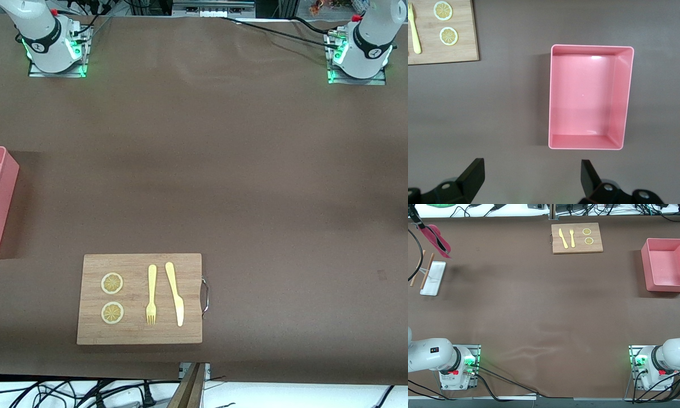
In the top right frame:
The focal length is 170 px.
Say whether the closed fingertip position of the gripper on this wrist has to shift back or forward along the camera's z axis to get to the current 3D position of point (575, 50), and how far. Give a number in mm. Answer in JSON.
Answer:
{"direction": "forward", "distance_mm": 360}

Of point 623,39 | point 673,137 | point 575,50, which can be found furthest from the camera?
point 673,137

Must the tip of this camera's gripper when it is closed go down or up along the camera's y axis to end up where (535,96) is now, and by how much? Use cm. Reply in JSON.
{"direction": "up", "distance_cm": 8.3}

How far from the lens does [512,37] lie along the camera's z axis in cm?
55.9

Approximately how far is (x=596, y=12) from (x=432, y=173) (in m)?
0.86

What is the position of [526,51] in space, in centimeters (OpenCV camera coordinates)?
(-6.3, -17.8, 56.7)

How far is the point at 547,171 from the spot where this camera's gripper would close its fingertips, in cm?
52.9

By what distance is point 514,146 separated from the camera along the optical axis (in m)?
0.63

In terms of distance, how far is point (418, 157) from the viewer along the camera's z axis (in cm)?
63.7

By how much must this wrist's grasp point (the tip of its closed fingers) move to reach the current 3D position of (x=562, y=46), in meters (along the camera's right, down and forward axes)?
(0.062, -0.224, 0.321)

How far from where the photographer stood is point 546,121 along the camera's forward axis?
612 millimetres

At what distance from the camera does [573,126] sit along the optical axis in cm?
61.6

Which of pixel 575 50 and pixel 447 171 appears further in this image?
pixel 447 171

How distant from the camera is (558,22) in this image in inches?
21.66

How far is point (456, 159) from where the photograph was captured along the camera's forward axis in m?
0.64

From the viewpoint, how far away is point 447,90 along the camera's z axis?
591 millimetres

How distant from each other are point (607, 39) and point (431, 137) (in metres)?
0.74

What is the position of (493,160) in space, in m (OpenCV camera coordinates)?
(-0.203, 0.226, 0.640)

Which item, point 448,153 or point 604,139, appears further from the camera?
point 448,153

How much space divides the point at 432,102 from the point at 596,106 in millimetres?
599

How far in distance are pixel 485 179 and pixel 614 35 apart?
2.378 feet

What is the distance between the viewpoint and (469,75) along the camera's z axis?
582 mm

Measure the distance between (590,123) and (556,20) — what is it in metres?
0.38

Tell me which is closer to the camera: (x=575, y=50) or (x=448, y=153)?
(x=575, y=50)

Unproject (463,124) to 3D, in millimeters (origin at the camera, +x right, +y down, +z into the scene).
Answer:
(-308, 83, 614)

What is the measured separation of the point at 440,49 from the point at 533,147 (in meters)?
0.47

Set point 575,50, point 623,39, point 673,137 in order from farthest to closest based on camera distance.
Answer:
point 673,137 > point 623,39 > point 575,50
